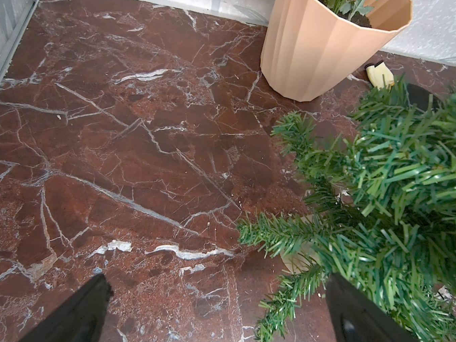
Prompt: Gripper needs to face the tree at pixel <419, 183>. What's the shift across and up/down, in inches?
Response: right: 4.6 inches, up: 0.6 inches

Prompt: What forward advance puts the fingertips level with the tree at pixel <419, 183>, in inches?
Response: 1.9 inches

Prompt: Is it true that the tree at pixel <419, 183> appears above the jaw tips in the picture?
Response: yes

